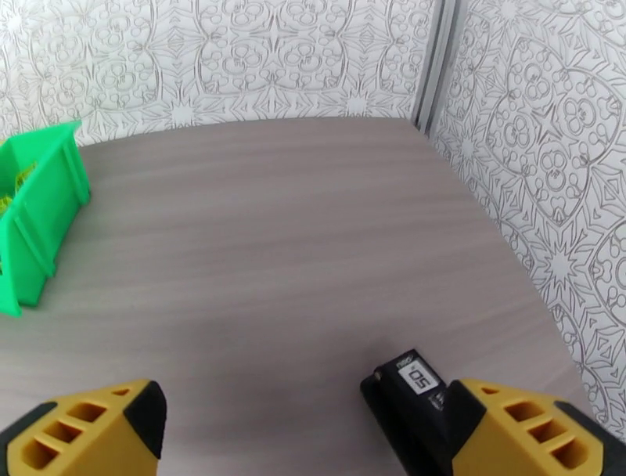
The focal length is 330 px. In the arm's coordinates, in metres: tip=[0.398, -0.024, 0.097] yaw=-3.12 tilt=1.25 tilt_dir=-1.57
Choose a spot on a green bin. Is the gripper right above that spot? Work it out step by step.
Green bin: at (44, 200)
Where the gripper would land: (307, 446)
Error right in the picture ≈ -0.209 m
Error up in the picture ≈ 0.127 m
Picture right, in the arm's axes = (cos(yaw), sin(yaw)) = (cos(-3.12), sin(-3.12)) = (-1.000, -0.022)
Picture up, in the arm's axes = (-sin(yaw), cos(yaw)) = (0.022, -1.000)
Move = error right · picture right + error up · picture up = -0.209 · (-1.000, -0.022) + 0.127 · (0.022, -1.000) = (0.212, -0.122) m
Goal = tip + move = (0.398, -0.024) + (0.212, -0.122) = (0.610, -0.146) m
Distance to move = √(0.212² + (-0.122)²) = 0.245 m
Lined up (within 0.02 m)? 0.245 ≥ 0.02, so no
